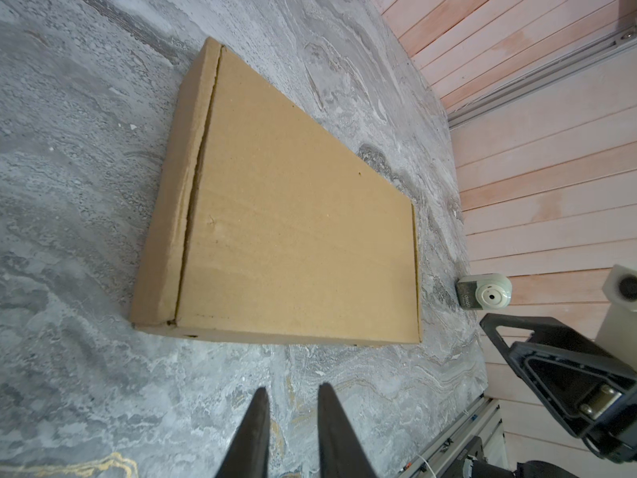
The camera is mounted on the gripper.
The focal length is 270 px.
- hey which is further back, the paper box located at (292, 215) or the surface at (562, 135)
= surface at (562, 135)
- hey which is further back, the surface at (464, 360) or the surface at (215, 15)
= surface at (464, 360)
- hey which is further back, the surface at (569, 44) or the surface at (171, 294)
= surface at (569, 44)
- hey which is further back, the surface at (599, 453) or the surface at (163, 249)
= surface at (599, 453)
